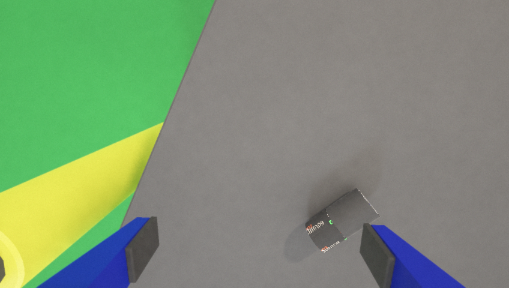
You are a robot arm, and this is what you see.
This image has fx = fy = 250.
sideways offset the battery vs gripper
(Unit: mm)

Something like 59 millimeters to the right.

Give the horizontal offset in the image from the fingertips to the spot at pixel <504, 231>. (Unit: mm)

Around 198 millimeters to the right.

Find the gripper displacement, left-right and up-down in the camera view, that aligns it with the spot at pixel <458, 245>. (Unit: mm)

Correction is 166 millimeters to the right and 71 millimeters down.

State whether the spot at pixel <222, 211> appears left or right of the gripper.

For the spot at pixel <222, 211>, it's left.

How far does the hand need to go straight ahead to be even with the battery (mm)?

73 millimeters forward.

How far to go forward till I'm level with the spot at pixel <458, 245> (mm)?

About 94 millimeters.

